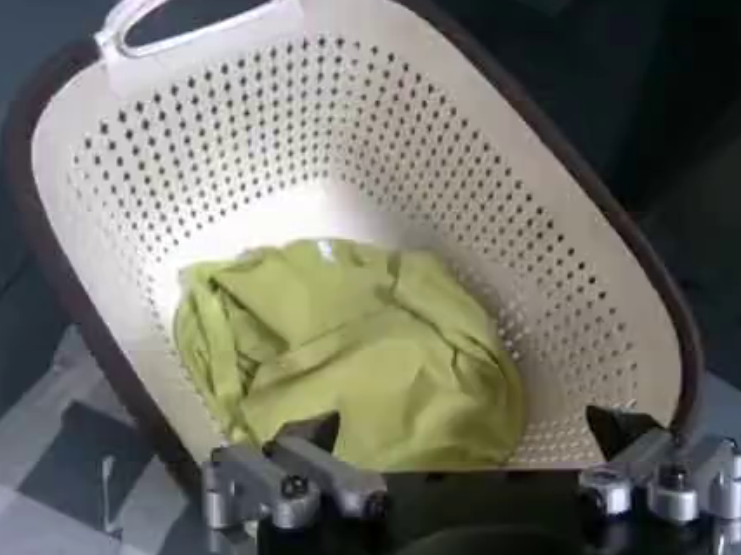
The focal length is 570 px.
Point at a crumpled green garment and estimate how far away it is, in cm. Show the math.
Position in the image: (347, 352)
Endpoints: (175, 330), (519, 377)
Span in the image = sqrt((519 - 175)**2 + (377 - 330)**2) = 347 px
Physical span ~ 28.6 cm
Depth = focal length * physical span / span in the image = 570 * 28.6 / 347 = 47.0 cm
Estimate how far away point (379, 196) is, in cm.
53.1
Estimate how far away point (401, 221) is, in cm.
53.1
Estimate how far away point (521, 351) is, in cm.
49.7
